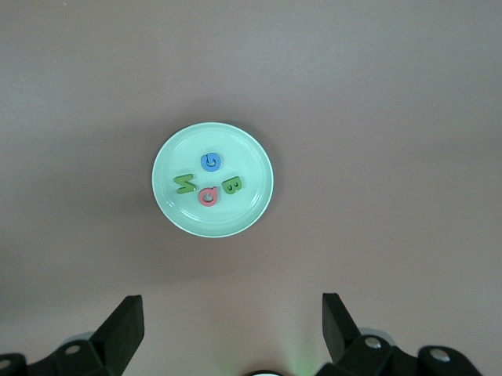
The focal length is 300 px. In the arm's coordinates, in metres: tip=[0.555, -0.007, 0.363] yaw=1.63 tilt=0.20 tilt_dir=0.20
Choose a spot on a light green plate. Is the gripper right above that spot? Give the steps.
Light green plate: pixel (245, 160)
Spot straight below the gripper: (237, 158)
Gap right in the image ≈ 0.012 m
Gap up in the image ≈ -0.003 m
Image right, in the arm's axes = (cos(yaw), sin(yaw)) = (cos(1.63), sin(1.63)) = (-0.059, 0.998)
Image up, in the arm's axes = (-sin(yaw), cos(yaw)) = (-0.998, -0.059)
Move = gap right * image right + gap up * image up = 0.012 * (-0.059, 0.998) + (-0.003) * (-0.998, -0.059) = (0.002, 0.012) m
Target = tip + move = (0.555, -0.007) + (0.002, 0.012) = (0.557, 0.005) m
Distance to move = sqrt(0.002^2 + 0.012^2) = 0.012 m
Lined up (within 0.02 m)? 0.012 < 0.02, so yes
